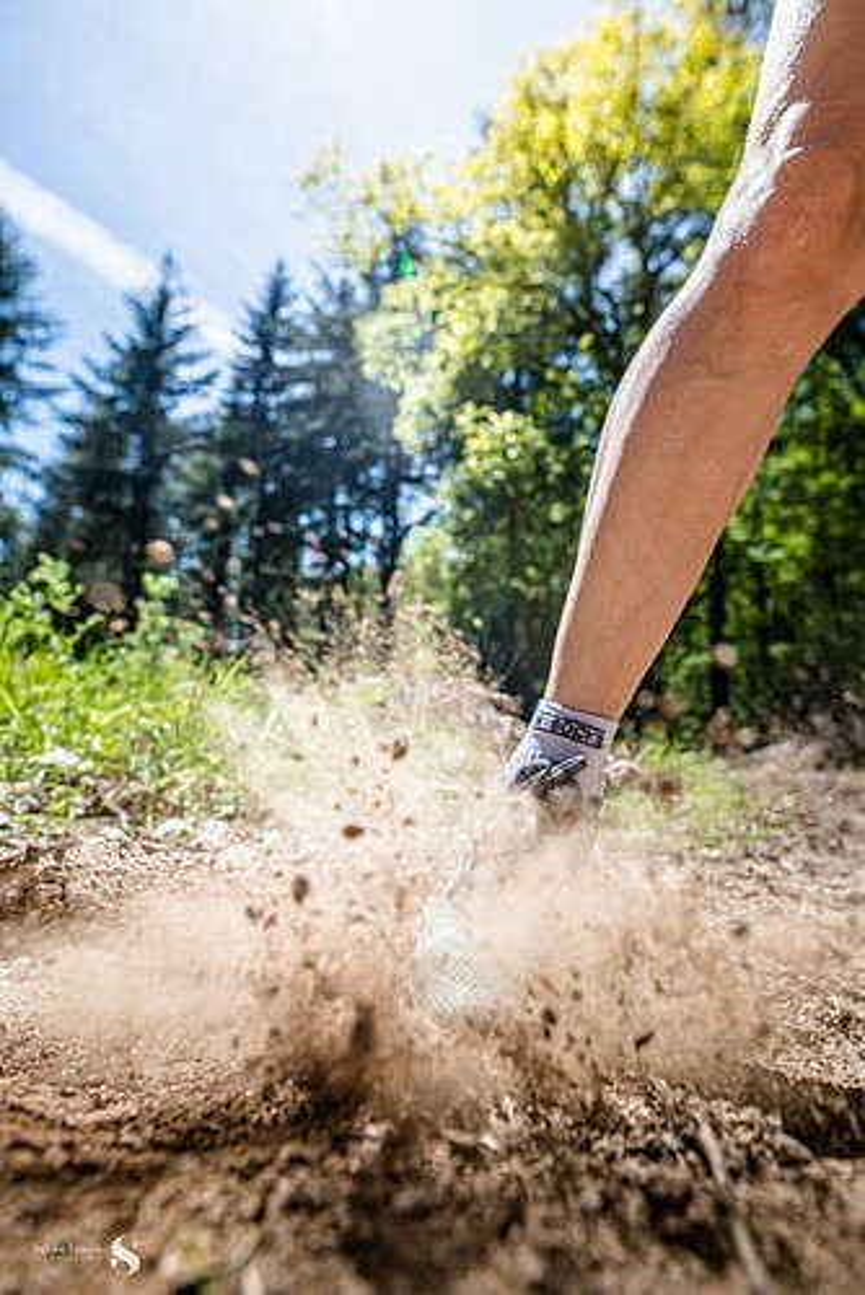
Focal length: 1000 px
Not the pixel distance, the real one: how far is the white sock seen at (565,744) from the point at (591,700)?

2 in

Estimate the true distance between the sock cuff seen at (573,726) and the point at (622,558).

6 in

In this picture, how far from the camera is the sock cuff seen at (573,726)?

37 in

